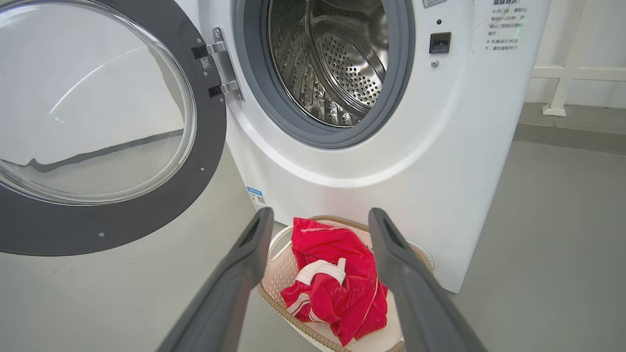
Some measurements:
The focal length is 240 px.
Prompt: What distance is the spot at pixel (302, 20) from the camera at? Answer in a sentence.
Response: Its depth is about 713 mm.

Prompt: I'd like the distance from the camera to the spot at pixel (145, 116). Answer in a sentence.
Response: I'd estimate 449 mm.

Prompt: Does the camera see the spot at pixel (418, 191) at a greater distance than the spot at pixel (559, 12)? Yes or no?
Response: No

